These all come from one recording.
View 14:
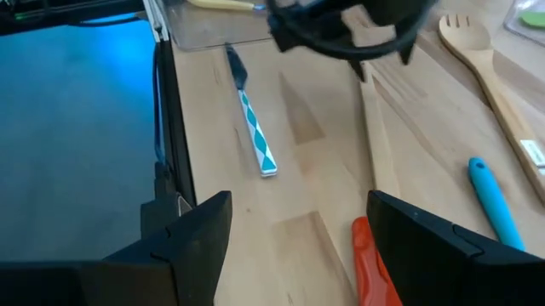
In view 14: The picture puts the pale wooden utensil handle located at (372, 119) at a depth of 29 centimeters.
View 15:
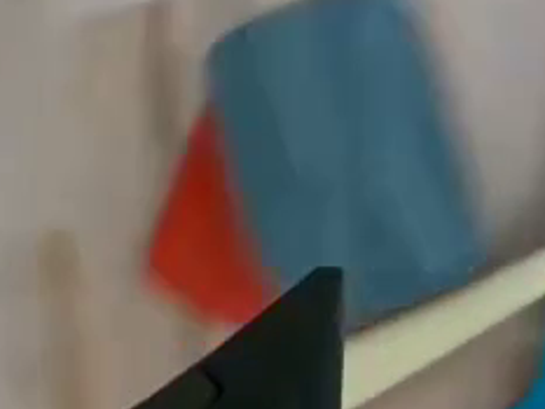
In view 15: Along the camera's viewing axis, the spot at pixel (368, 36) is 20 centimeters out.
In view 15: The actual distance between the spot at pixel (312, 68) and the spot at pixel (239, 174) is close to 4 centimeters.
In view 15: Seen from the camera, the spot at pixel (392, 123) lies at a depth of 20 centimeters.
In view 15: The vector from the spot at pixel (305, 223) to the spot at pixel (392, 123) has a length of 4 centimeters.
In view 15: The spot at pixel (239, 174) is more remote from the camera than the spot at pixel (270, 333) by 13 centimeters.
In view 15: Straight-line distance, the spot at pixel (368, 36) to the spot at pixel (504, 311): 8 centimeters.
